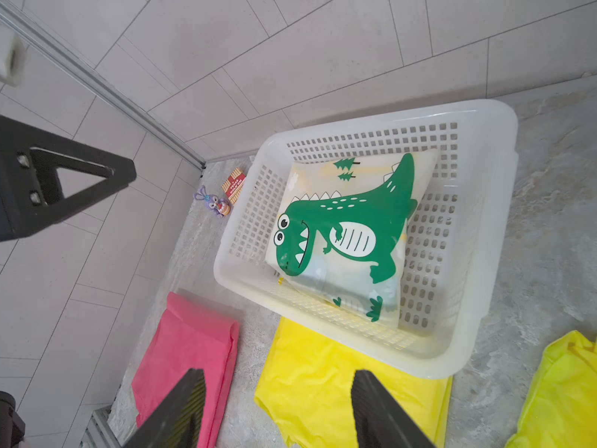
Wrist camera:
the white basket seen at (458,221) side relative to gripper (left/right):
Right
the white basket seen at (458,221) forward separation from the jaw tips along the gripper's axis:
237 mm
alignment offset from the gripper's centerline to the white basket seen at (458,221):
Right: 230 mm; down: 45 mm
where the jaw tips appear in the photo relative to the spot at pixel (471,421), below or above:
Above
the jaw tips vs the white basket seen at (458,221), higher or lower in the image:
Lower
